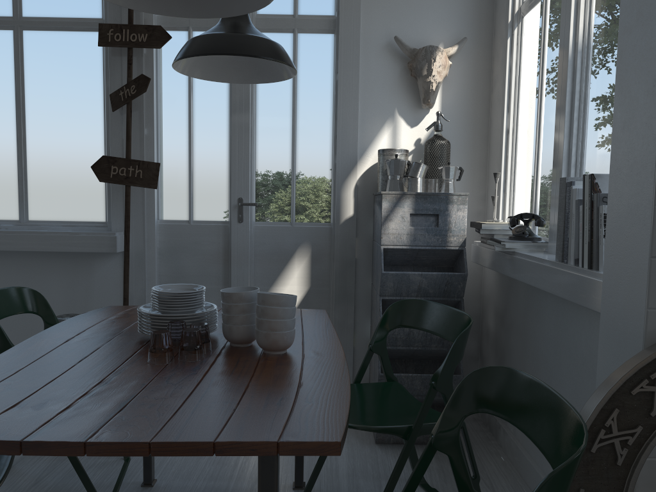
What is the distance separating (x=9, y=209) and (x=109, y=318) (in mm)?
2078

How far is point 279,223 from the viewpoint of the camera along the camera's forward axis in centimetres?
401

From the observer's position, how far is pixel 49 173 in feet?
13.1

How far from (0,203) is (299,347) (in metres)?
3.02

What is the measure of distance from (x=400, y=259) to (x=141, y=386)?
214 centimetres

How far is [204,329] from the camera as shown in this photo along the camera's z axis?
29.1 feet

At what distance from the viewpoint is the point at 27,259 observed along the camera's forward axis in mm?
3984

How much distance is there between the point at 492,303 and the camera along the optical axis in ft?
12.3

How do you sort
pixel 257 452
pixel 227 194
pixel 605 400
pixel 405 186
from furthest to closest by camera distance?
pixel 227 194, pixel 405 186, pixel 605 400, pixel 257 452

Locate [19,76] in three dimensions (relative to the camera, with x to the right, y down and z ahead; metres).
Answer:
(-2.13, -1.24, 3.92)

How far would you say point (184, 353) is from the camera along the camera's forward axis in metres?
17.4

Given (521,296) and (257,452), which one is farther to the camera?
(521,296)

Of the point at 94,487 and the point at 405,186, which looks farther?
the point at 405,186

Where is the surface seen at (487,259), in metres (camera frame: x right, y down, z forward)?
(0.92, 0.02, 3.29)

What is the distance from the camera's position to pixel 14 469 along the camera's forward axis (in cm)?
304

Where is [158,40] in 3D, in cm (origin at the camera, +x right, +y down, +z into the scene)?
(-111, -141, 371)

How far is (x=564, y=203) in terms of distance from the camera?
2.30 meters

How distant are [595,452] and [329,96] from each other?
2.98 metres

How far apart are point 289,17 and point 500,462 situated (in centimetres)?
313

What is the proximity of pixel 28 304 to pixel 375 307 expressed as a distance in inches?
77.6

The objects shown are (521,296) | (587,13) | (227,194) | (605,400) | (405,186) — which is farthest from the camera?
(227,194)

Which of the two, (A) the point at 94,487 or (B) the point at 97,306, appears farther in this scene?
(B) the point at 97,306

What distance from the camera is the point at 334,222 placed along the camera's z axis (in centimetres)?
397
